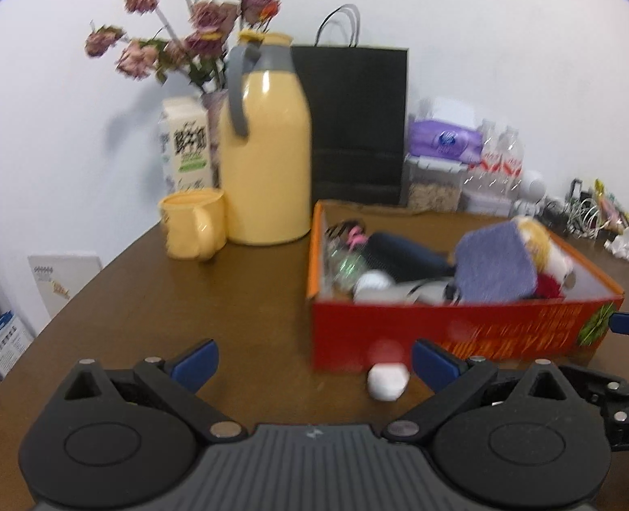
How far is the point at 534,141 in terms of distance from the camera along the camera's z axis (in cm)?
57.3

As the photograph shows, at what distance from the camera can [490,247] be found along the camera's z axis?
25.6cm

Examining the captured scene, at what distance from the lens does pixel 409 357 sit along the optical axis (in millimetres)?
209

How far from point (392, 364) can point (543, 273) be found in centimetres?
21.1

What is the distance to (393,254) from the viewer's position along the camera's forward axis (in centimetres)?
25.4

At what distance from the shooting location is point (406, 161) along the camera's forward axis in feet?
1.734

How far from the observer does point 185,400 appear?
0.068 meters

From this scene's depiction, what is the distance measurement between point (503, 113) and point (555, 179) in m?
0.247

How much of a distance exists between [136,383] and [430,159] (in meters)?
0.531

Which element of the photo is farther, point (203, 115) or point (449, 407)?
point (203, 115)

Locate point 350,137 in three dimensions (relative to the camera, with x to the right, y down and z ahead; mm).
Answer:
(64, -211, 510)

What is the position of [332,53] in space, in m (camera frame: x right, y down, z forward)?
(0.031, -0.359, 0.452)

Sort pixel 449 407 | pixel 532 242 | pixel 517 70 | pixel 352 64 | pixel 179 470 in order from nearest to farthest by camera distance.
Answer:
1. pixel 179 470
2. pixel 449 407
3. pixel 532 242
4. pixel 352 64
5. pixel 517 70

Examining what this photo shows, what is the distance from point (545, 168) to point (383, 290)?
0.696 metres

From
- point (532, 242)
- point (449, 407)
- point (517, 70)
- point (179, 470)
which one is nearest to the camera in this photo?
point (179, 470)

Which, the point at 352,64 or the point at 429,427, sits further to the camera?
the point at 352,64

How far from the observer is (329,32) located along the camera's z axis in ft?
1.676

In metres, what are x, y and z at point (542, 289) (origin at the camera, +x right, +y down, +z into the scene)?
(0.238, 0.033, 0.250)

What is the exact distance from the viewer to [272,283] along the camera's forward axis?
34.4 cm

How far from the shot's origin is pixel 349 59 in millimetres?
453

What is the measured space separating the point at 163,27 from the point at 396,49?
52.6cm

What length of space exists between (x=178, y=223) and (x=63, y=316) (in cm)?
19.7

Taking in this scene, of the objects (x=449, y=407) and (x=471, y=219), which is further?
(x=471, y=219)
